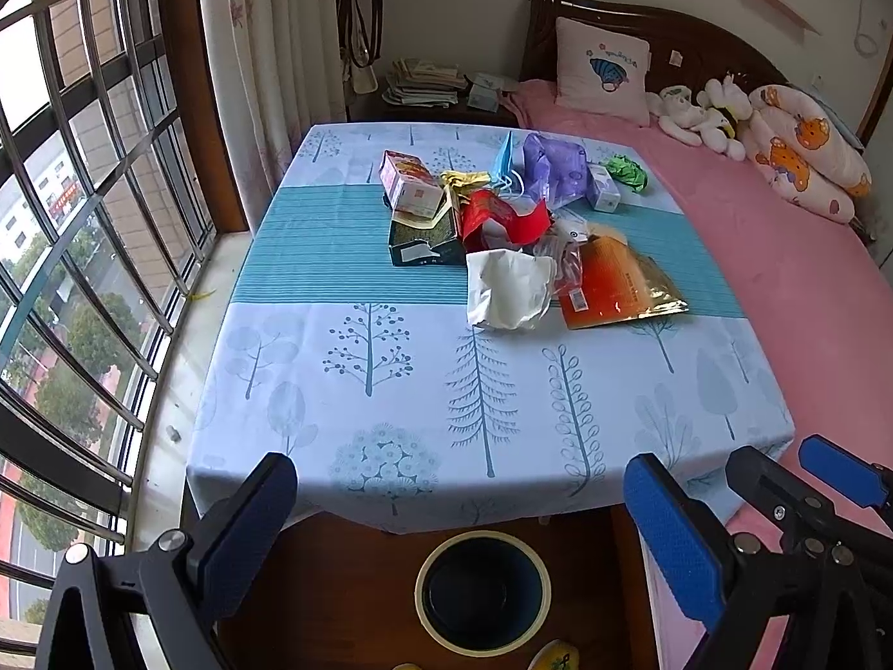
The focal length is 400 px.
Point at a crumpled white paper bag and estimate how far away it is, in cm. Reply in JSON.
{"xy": [506, 290], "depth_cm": 36.5}
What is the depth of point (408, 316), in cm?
39.8
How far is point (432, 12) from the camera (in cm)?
110.2
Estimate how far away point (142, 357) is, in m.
0.62
